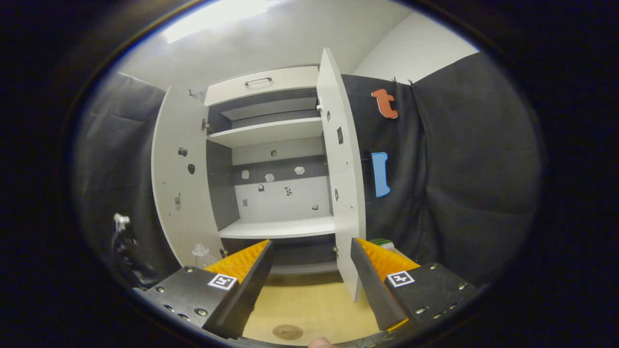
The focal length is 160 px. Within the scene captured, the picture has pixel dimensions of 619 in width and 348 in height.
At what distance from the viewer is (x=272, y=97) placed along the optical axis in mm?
569

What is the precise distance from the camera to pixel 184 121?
0.35 meters

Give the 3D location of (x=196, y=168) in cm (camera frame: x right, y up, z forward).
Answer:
(-39.3, 3.5, 43.5)

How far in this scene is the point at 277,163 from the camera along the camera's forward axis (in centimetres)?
77.3

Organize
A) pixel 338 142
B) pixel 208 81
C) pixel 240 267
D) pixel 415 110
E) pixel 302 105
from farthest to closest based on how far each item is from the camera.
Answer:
pixel 208 81 > pixel 415 110 > pixel 302 105 > pixel 338 142 > pixel 240 267

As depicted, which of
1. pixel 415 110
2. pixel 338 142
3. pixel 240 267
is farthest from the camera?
pixel 415 110

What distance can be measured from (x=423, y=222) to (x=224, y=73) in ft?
9.20

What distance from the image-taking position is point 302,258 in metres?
0.69

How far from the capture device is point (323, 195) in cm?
78.8

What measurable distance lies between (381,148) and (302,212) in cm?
65.6

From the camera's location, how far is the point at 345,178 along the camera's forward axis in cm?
32.9

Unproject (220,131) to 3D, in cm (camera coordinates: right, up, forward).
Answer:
(-42.4, 25.0, 61.6)

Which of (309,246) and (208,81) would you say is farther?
(208,81)

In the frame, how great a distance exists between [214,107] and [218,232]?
23.77 inches

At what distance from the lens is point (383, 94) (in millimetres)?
882

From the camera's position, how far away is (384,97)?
88.2 centimetres

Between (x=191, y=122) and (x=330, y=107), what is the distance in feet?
1.53

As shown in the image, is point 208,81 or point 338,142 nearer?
point 338,142

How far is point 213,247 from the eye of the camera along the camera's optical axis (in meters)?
0.45

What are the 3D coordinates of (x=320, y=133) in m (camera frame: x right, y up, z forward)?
(0.053, 0.240, 0.715)

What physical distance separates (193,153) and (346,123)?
1.610 feet

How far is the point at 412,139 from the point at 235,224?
123.8cm

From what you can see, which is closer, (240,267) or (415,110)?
(240,267)
